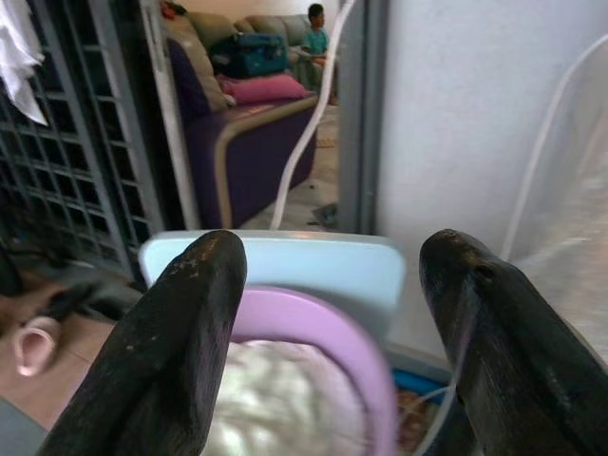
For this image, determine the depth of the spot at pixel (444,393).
In camera coordinates, the spot at pixel (444,393) has a depth of 0.923 metres.
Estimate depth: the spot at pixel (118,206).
In camera coordinates, the spot at pixel (118,206) has a depth of 1.268 metres.
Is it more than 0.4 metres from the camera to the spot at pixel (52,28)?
yep
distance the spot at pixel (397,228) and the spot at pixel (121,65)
Straight-line distance, the spot at pixel (397,228) to the spot at pixel (121,65): 0.823 metres.
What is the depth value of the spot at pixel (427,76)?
The camera sees the spot at pixel (427,76) at a depth of 0.694 metres.
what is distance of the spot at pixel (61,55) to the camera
Along the camera's viewing axis, the spot at pixel (61,55) is 1.027 metres out.
